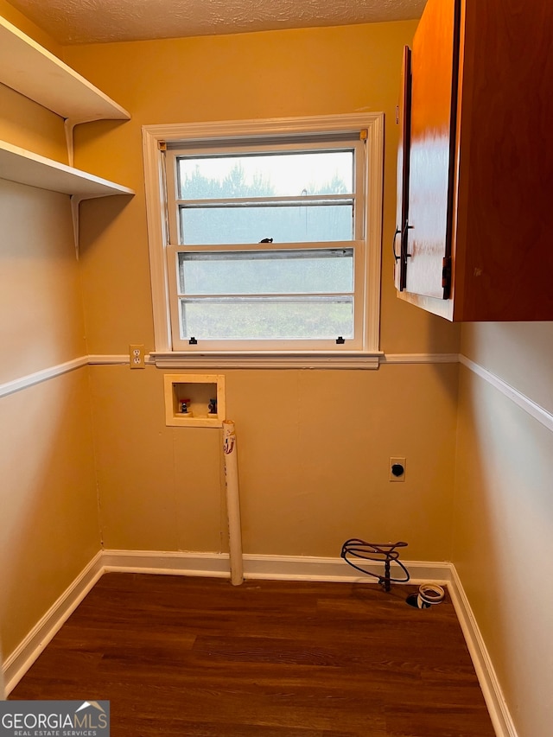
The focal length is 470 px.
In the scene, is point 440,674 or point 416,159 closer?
point 416,159

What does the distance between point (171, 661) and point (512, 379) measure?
1707 mm

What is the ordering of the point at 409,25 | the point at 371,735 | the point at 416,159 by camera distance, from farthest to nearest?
the point at 409,25 → the point at 371,735 → the point at 416,159

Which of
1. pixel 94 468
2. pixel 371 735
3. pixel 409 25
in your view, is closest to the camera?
pixel 371 735

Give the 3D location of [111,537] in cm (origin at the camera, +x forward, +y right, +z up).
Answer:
(250, -88, -91)

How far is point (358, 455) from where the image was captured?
230 centimetres

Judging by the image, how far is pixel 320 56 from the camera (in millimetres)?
2029

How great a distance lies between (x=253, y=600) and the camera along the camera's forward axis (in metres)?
2.26

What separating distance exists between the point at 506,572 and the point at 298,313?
4.46ft

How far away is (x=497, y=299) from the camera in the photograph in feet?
2.85

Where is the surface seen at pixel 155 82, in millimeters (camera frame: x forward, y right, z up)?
(2117, -550, 1295)

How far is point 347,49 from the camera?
2.01 metres

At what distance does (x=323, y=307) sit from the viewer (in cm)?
226

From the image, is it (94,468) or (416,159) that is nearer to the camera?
(416,159)

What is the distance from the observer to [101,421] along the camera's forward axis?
7.89 ft

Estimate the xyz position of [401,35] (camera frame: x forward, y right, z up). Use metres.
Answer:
(1.98, 0.53, 1.41)

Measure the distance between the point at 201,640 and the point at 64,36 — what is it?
106 inches

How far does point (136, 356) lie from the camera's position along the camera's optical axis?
91.4 inches

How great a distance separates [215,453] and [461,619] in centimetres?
135

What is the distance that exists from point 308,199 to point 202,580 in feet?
6.48

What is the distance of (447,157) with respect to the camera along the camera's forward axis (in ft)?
2.96

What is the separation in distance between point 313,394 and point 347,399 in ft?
0.55

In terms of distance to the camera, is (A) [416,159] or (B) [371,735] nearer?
(A) [416,159]
